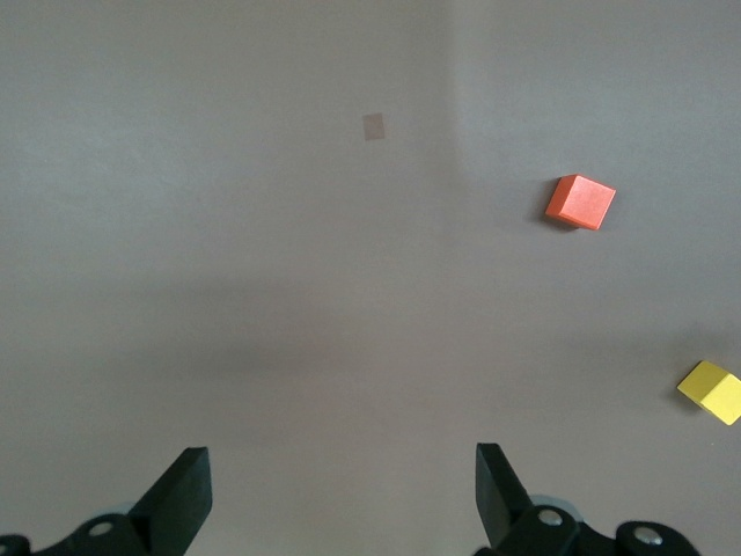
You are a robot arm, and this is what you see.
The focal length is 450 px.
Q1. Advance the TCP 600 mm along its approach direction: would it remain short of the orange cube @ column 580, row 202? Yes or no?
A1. no

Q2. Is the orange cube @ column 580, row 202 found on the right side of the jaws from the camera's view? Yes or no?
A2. yes

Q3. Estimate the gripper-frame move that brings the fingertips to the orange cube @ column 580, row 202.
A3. 240 mm to the right, 123 mm up, 347 mm forward

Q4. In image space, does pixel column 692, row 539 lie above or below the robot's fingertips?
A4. below

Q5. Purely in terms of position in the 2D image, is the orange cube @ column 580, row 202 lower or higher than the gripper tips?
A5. higher

